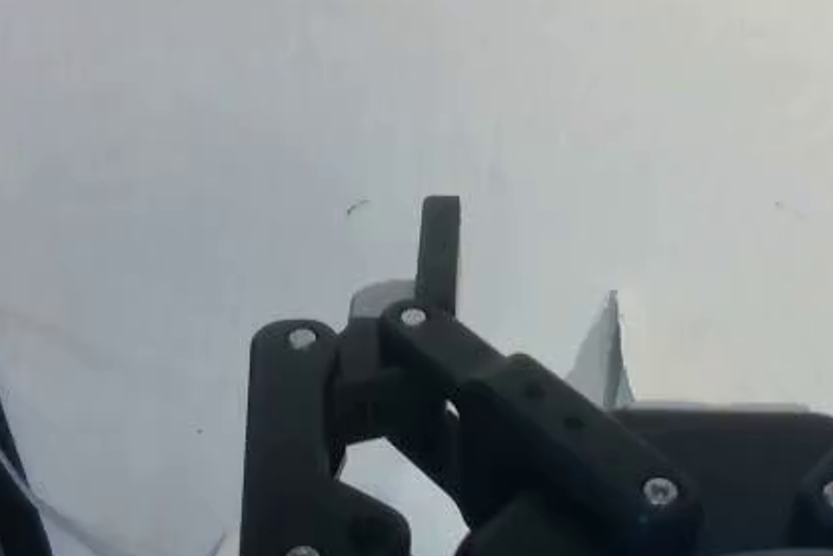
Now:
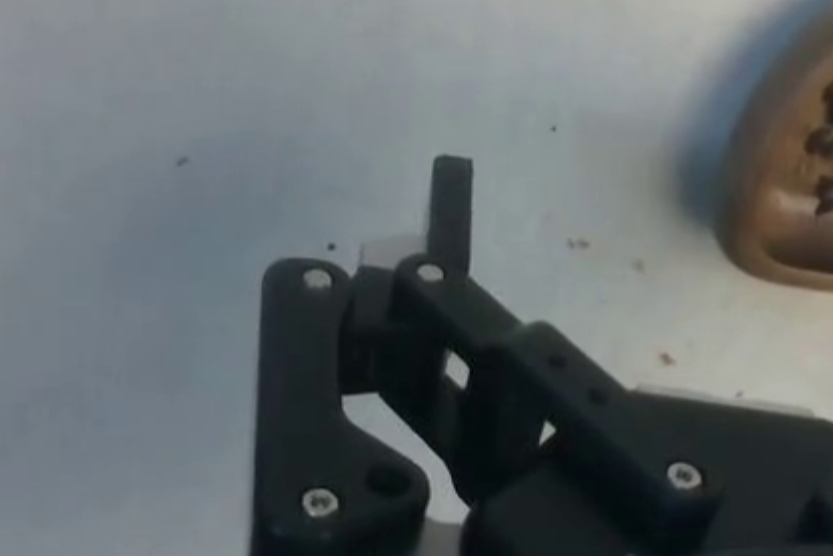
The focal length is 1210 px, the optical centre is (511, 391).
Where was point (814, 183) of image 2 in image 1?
out of view
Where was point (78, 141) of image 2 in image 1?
out of view
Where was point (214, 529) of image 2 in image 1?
[206, 36]
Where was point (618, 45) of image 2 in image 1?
out of view
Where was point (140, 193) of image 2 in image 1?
out of view
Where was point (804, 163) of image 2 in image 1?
out of view
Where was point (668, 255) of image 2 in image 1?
out of view
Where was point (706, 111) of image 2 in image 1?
out of view
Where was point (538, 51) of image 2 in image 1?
out of view
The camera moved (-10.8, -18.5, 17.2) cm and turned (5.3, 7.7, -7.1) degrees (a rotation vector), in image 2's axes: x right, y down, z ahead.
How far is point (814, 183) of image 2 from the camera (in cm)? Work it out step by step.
Same point in image 1: out of view, so can't triangulate
Depth by eye ≈ 31.5 cm
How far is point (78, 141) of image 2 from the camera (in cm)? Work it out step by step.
Same point in image 1: out of view, so can't triangulate
Depth by eye ≈ 31.4 cm
